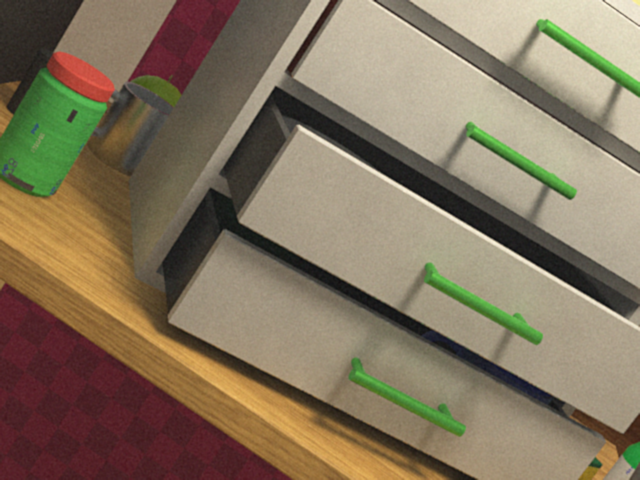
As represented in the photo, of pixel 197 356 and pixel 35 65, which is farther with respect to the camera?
pixel 35 65

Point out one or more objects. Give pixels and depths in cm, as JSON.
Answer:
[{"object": "mug", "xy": [129, 127], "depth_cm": 126.0}]

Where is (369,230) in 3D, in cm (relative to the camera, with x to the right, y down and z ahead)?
(3.8, -0.7, 94.1)

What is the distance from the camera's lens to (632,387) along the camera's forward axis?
1.033 m

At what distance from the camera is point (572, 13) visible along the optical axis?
1.002 m

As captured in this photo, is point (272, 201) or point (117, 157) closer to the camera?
point (272, 201)

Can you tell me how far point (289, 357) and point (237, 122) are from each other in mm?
195

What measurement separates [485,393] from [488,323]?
71mm

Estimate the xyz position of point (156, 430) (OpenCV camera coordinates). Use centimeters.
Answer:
(-25.7, 30.0, 193.9)

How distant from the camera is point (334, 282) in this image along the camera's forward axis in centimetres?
124.8

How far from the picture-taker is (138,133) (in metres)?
1.262

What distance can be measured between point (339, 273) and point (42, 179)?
283 millimetres

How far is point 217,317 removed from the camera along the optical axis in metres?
0.959

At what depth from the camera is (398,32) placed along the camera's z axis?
0.984 m

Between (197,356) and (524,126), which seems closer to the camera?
(197,356)

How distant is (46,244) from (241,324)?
17.1 cm

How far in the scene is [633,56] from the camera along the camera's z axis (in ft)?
3.360

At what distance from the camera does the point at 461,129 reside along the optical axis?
40.28 inches
